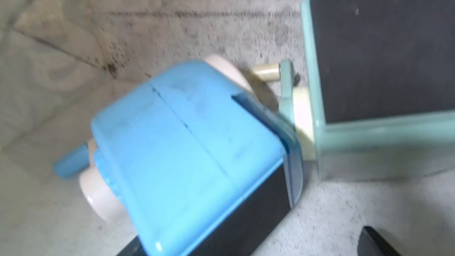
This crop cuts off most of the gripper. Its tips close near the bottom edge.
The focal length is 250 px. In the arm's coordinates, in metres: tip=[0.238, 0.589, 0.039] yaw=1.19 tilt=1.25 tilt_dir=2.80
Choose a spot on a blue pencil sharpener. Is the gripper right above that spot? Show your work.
Blue pencil sharpener: at (198, 156)
Spot straight below the gripper: (262, 250)
Offset right in the picture: about -0.017 m
Offset up in the picture: about 0.015 m
Picture right, in the arm's axes = (cos(yaw), sin(yaw)) = (cos(1.19), sin(1.19)) = (0.372, 0.928)
Picture up, in the arm's axes = (-sin(yaw), cos(yaw)) = (-0.928, 0.372)
Move = offset right * picture right + offset up * picture up = -0.017 * (0.372, 0.928) + 0.015 * (-0.928, 0.372) = (-0.020, -0.010) m
Goal = tip + move = (0.238, 0.589) + (-0.020, -0.010) = (0.218, 0.579) m
Distance to move = sqrt((-0.020)^2 + (-0.010)^2) = 0.022 m
Lined up (within 0.02 m)? 0.022 >= 0.02, so no
